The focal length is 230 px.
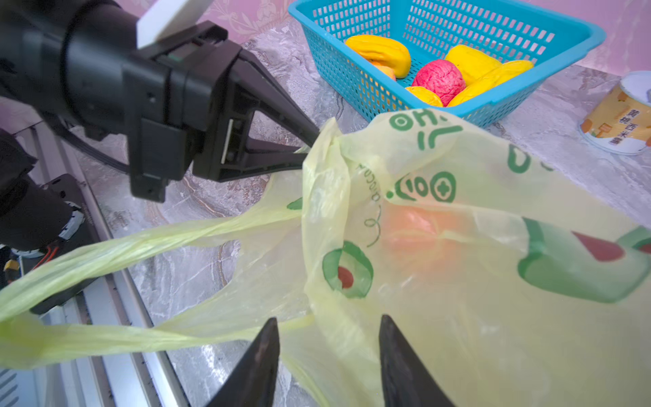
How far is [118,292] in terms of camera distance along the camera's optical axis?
0.247 metres

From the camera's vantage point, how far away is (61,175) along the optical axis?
338 millimetres

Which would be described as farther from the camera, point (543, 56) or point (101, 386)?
point (543, 56)

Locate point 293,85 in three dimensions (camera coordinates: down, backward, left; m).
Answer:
(-0.203, -0.439, 0.065)

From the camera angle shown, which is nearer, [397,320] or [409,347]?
[409,347]

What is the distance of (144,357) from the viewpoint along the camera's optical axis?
211mm

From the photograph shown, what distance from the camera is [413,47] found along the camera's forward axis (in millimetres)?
464

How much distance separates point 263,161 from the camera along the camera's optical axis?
154mm

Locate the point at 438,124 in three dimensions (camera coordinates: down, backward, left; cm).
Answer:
(-3.7, -12.3, -6.0)

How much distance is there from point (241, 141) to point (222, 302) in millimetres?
167

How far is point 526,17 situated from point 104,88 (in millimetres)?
460

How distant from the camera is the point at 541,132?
0.324m

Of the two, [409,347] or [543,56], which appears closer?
[409,347]

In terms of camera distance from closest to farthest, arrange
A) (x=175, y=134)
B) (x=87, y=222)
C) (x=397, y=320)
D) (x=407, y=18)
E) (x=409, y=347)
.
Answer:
1. (x=409, y=347)
2. (x=175, y=134)
3. (x=397, y=320)
4. (x=87, y=222)
5. (x=407, y=18)

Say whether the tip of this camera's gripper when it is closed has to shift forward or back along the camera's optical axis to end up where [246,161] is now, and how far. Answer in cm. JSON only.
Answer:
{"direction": "forward", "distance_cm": 5.4}

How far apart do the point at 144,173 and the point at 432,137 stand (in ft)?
0.472

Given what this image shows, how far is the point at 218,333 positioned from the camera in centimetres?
21.2

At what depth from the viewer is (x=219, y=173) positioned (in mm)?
138

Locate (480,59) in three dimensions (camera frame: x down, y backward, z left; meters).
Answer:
(-0.190, -0.333, -0.224)

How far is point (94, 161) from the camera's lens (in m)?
0.363

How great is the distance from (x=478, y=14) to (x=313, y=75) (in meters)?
0.284

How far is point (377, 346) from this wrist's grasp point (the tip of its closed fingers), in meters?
0.040

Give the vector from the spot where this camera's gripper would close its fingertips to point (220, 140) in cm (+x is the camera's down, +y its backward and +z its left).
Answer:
(-8.0, -3.1, 5.8)

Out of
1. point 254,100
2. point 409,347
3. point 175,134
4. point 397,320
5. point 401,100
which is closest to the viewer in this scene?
point 409,347

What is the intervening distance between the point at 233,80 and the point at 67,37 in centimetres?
6.7

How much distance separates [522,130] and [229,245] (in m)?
0.424

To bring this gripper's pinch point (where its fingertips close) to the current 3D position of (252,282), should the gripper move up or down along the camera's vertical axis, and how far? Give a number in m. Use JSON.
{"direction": "down", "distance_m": 0.031}
